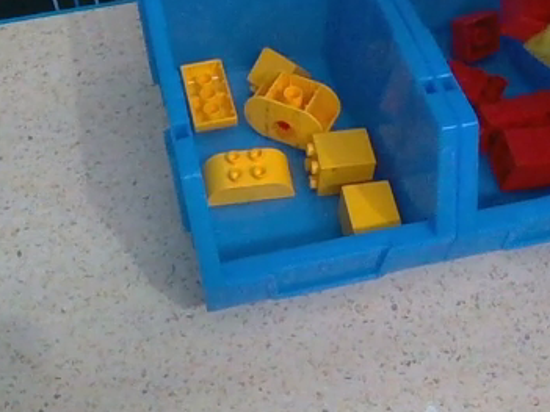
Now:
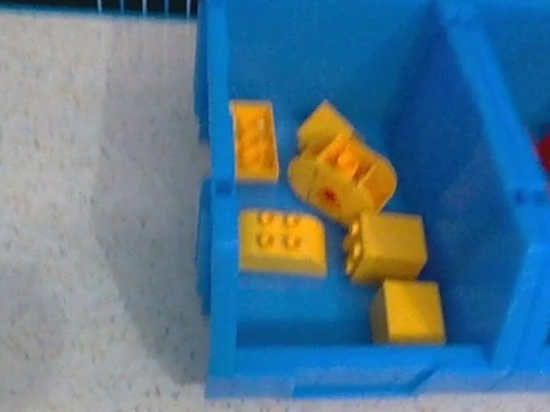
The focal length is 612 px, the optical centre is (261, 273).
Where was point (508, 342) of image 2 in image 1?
[449, 209]
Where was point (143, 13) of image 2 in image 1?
[96, 3]
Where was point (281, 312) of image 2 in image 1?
[265, 232]
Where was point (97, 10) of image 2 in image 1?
[55, 9]
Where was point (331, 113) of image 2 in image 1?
[272, 56]
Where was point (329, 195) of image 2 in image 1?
[283, 125]
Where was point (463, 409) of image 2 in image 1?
[434, 280]
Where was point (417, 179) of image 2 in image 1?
[357, 96]
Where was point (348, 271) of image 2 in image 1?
[313, 187]
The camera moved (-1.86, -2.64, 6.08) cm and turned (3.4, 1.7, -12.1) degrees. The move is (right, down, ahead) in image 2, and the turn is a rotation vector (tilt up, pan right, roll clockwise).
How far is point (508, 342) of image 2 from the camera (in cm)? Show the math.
Same point in image 1: (449, 209)
Lens distortion: small
Without the rotation = (449, 209) rotated by (-3.4, -1.7, 12.1) degrees = (434, 284)
Shift in x = 434 - 508 = -74 px
Pixels from centre = 434 - 261 = 173 px
Depth = (focal length * move right - pixels from centre * move ahead) / shift = (612 * (-1.86) - 173 * 6.08) / (-74) = (-1138.32 - 1051.84) / (-74) = -2190.16 / (-74) = 29.6 cm
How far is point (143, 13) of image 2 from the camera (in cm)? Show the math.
Same point in image 1: (96, 3)
Lens distortion: small
Without the rotation = (96, 3) rotated by (-3.4, -1.7, 12.1) degrees = (137, 14)
Shift in x = 137 - 143 = -6 px, too small to triangulate
Depth by eye ~ 51.8 cm
